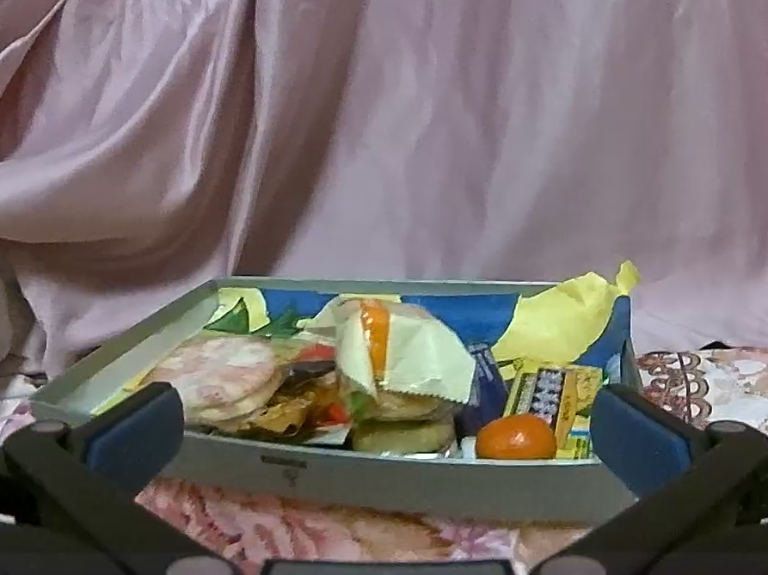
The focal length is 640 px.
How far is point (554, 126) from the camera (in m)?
0.555
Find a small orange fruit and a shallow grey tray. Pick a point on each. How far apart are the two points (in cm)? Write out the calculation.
Small orange fruit: pixel (519, 435), depth ≈ 26.8 cm
Shallow grey tray: pixel (457, 489), depth ≈ 27.1 cm
Difference across the image ≈ 3.8 cm
Depth difference = 27.1 - 26.8 = 0.3 cm
Total distance = sqrt(difference across the image^2 + depth difference^2) = sqrt(3.8^2 + 0.3^2) = 3.8 cm
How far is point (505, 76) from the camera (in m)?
0.563
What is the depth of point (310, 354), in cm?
36.0
